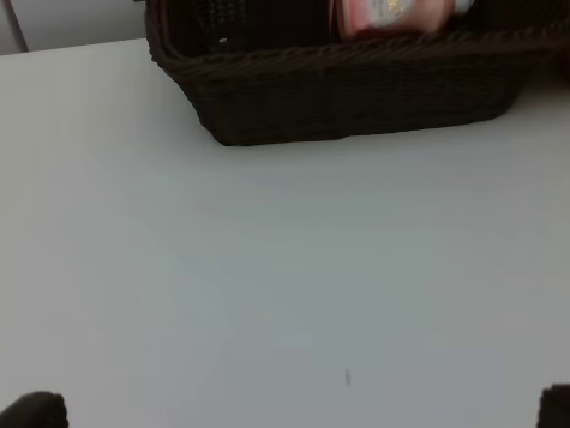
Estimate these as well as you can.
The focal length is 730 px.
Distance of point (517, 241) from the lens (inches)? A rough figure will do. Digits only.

16

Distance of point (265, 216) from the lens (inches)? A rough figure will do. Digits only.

17

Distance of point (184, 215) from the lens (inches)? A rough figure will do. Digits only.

17

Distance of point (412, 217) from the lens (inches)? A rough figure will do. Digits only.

17

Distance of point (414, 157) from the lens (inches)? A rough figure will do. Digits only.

18

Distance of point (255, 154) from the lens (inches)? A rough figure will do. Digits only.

18

